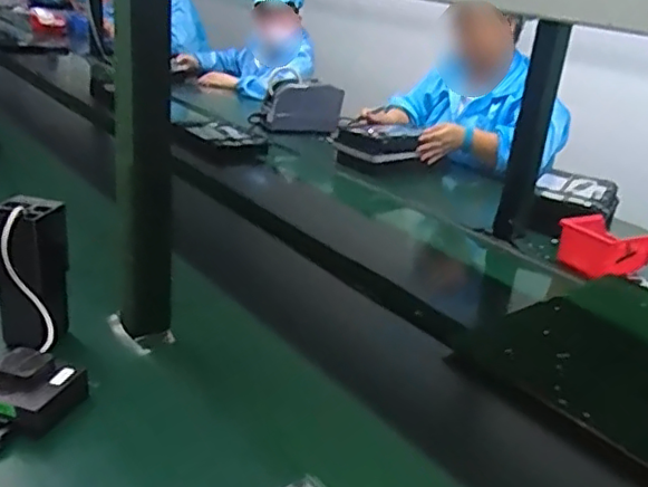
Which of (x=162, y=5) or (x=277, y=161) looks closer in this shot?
(x=162, y=5)

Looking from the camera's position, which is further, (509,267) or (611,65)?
(611,65)

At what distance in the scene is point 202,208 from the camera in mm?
1259

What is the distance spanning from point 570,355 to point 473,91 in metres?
1.015

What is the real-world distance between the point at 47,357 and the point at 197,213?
64.0cm

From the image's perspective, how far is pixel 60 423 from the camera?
24.62 inches

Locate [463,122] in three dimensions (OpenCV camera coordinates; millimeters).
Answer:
(334, -288, 1567)

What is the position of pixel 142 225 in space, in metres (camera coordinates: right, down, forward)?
(-0.199, -0.020, 0.740)

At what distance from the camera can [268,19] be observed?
2.265 meters

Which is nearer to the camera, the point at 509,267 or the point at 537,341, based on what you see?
the point at 537,341

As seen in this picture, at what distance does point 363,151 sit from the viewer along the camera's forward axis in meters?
1.460

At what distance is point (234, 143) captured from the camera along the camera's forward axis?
1549 mm

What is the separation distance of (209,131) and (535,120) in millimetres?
813

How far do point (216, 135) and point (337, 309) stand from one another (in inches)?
20.28

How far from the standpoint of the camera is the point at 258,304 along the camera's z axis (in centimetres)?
140.8

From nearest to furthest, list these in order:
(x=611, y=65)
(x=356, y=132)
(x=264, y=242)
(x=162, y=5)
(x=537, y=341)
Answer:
(x=162, y=5), (x=537, y=341), (x=264, y=242), (x=356, y=132), (x=611, y=65)

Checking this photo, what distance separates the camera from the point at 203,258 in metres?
1.319

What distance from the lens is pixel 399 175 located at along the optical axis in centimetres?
152.0

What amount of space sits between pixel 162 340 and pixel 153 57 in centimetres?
30.7

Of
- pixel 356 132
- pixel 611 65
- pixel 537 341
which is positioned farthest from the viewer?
pixel 611 65

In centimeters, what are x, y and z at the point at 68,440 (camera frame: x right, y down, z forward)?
(-23.2, 18.0, 61.0)

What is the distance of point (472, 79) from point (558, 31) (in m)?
0.662

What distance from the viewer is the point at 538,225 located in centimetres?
117.1
